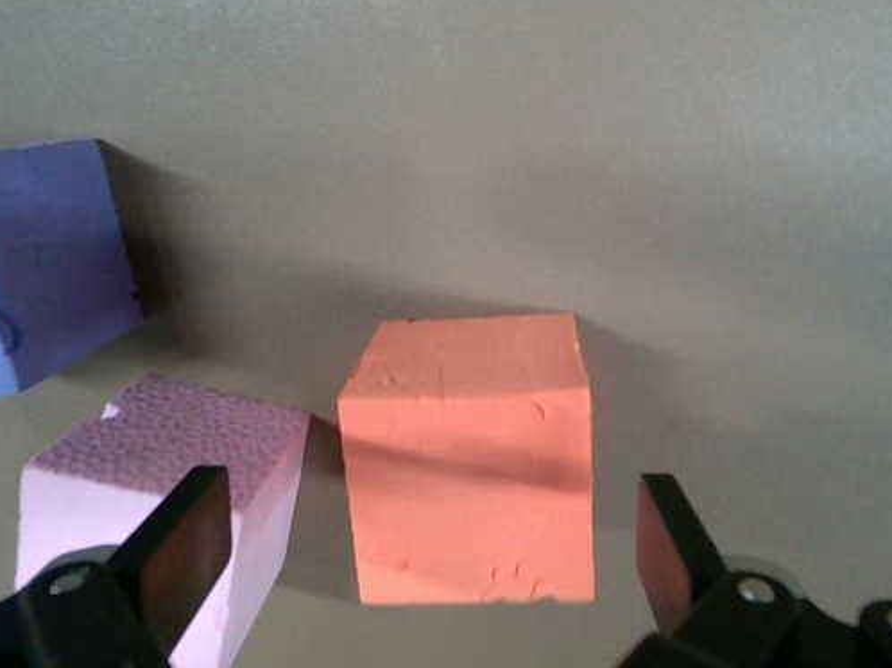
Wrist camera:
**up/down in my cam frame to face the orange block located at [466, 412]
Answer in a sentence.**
Nudge it up.

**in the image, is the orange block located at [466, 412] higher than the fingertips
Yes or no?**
Yes.

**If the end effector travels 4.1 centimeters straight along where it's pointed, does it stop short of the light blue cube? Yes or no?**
no

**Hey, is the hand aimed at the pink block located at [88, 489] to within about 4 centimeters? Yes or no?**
no

